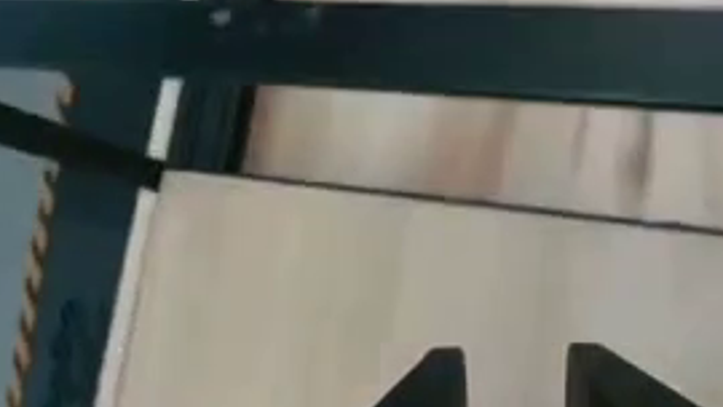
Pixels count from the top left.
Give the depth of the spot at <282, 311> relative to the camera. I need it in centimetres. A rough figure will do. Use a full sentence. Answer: From the viewpoint of this photo, the spot at <282, 311> is 26 centimetres away.
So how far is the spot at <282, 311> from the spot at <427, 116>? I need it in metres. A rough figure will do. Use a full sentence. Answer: The direct distance between the spot at <282, 311> and the spot at <427, 116> works out to 0.09 metres.
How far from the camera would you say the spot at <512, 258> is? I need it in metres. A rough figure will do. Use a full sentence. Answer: Along the camera's viewing axis, the spot at <512, 258> is 0.23 metres out.
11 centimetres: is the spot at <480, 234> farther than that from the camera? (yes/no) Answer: yes
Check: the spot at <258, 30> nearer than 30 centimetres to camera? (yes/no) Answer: yes
